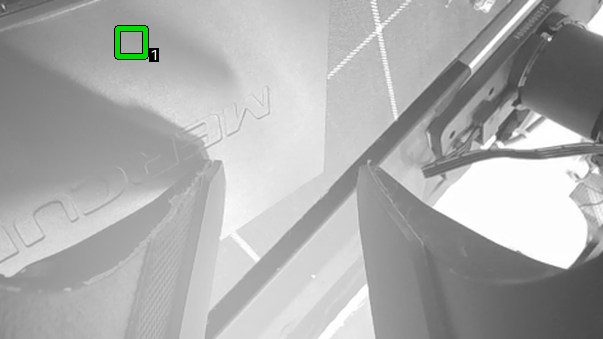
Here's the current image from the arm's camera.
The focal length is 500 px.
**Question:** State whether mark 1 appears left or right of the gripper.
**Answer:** left

